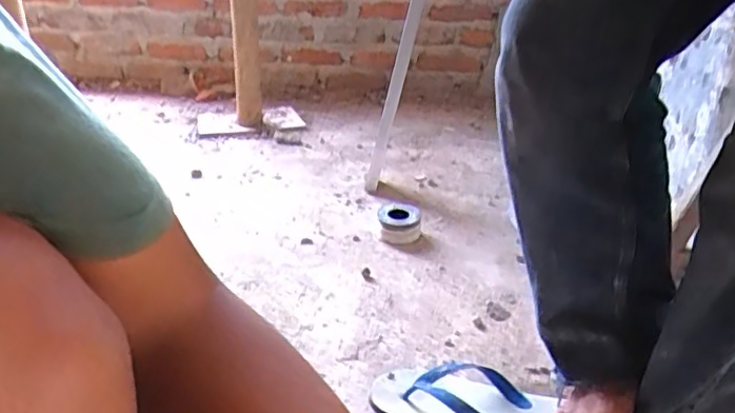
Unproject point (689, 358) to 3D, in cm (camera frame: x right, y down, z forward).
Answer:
(29.1, 13.8, 56.9)

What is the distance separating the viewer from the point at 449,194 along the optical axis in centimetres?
130.2

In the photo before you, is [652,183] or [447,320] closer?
[652,183]

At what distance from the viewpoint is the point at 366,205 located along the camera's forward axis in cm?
124.9

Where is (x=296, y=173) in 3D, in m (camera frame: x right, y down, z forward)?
(-0.156, -0.073, 1.379)

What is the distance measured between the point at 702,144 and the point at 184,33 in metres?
1.36

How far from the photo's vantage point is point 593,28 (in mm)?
478

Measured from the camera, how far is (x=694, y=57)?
103.9cm

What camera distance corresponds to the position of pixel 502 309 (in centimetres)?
97.1

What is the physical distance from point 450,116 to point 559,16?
132.4 cm

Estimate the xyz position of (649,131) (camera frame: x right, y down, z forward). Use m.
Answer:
(0.233, -0.062, 0.519)

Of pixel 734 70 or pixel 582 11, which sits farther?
pixel 734 70

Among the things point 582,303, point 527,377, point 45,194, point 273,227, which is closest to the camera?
point 45,194

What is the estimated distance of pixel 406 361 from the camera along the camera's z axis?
86.0 centimetres

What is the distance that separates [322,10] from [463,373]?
1.19m

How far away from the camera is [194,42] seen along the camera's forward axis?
1.78m

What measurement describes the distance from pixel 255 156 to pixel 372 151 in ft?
0.89

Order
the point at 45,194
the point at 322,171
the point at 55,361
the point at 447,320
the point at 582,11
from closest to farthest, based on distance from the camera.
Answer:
1. the point at 55,361
2. the point at 45,194
3. the point at 582,11
4. the point at 447,320
5. the point at 322,171

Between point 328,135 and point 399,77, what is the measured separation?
248 mm

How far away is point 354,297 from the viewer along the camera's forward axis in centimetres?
99.8

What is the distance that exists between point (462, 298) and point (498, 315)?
6.6cm

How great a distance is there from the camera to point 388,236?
3.730ft

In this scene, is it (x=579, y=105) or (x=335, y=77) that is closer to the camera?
(x=579, y=105)
